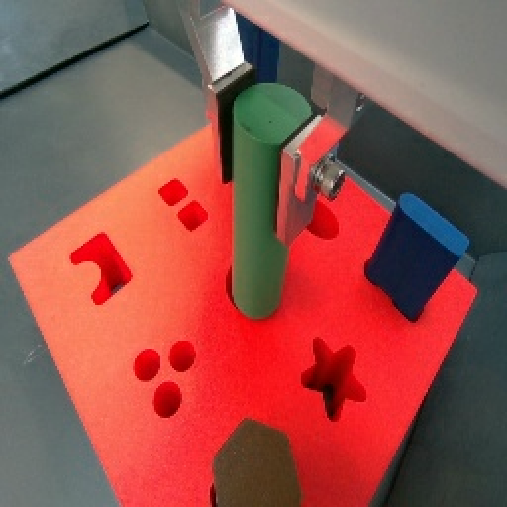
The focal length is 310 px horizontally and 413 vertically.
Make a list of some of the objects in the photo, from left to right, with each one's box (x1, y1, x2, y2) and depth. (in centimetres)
1. red shape sorting board: [10, 129, 475, 507], 18.3 cm
2. blue block: [238, 14, 279, 83], 20.2 cm
3. blue block: [364, 194, 469, 321], 17.6 cm

